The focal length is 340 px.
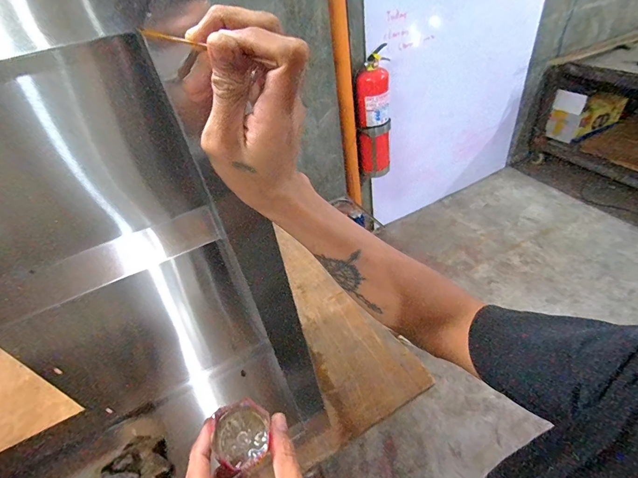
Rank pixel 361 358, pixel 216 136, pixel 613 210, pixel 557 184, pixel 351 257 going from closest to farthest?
pixel 216 136, pixel 351 257, pixel 361 358, pixel 613 210, pixel 557 184

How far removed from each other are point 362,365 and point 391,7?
1499 mm

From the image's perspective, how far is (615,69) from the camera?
1906mm

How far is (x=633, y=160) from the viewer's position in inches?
82.69

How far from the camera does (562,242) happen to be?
6.237ft

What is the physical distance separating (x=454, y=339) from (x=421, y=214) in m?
1.855

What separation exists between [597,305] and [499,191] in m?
0.926

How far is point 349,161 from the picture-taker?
166.5cm

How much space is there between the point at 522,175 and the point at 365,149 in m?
1.286

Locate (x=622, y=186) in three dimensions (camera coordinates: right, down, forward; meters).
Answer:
(1.777, -0.310, 2.003)

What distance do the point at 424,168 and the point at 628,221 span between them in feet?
3.876

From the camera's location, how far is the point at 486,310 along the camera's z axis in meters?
0.334

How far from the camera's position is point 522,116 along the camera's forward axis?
2.278m

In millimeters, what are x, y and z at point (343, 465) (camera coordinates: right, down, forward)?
(87, 824, 1244)

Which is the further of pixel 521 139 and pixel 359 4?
pixel 521 139

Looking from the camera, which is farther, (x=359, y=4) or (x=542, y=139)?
(x=542, y=139)

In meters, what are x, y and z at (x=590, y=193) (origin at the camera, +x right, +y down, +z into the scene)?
(1.673, -0.280, 2.106)

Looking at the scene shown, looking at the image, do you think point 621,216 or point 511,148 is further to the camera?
point 511,148

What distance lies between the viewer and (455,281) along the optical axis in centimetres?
182.4

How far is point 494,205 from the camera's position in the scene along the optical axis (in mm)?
2173

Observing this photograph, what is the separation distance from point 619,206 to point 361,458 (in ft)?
6.645

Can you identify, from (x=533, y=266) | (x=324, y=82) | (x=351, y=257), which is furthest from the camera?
(x=533, y=266)

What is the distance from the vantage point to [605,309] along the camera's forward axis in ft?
5.223
